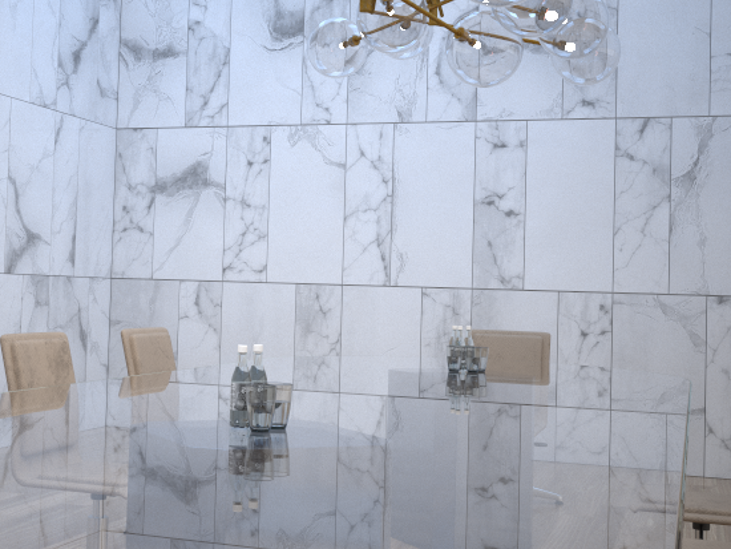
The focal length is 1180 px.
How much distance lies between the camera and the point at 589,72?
4934 mm

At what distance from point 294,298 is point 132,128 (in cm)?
202

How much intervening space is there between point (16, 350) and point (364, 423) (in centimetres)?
171

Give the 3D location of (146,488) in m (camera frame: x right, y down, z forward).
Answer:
(-0.39, 0.38, 2.08)

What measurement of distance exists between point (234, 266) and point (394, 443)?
661cm

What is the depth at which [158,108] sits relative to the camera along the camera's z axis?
9.58 meters

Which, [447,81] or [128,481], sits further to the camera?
[447,81]

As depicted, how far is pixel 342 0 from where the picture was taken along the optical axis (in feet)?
30.2

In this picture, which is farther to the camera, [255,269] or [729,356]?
[255,269]

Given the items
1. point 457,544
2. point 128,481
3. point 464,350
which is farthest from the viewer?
point 464,350

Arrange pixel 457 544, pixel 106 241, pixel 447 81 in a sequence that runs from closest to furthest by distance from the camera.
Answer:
pixel 457 544 < pixel 447 81 < pixel 106 241

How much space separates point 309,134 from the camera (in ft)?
30.3

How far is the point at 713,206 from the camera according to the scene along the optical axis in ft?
27.7

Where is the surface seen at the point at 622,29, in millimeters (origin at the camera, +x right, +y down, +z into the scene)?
(1834, -1758, 8634)

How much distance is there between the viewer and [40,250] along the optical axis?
856 cm

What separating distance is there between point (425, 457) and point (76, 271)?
6.89m

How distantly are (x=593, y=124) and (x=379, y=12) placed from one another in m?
4.50

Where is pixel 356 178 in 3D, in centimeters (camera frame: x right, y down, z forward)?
(-7, -74, 913)

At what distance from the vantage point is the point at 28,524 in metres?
1.72

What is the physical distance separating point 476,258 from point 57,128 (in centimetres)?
330

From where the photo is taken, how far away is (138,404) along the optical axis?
11.6ft

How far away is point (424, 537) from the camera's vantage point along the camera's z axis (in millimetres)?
1776
